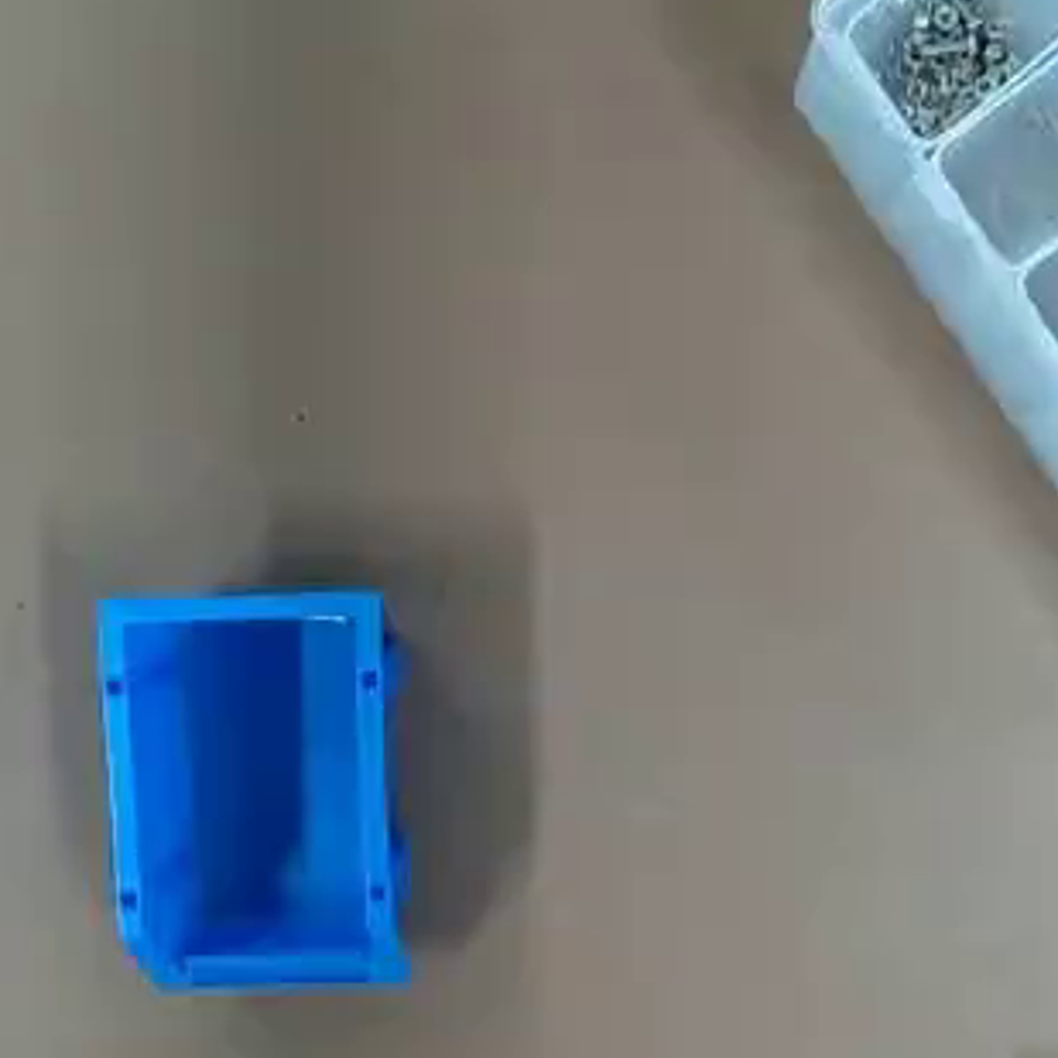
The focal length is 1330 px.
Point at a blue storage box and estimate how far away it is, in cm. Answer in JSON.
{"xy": [258, 878], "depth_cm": 61.5}
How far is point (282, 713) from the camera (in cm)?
60.6
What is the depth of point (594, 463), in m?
0.59
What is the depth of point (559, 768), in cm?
61.2
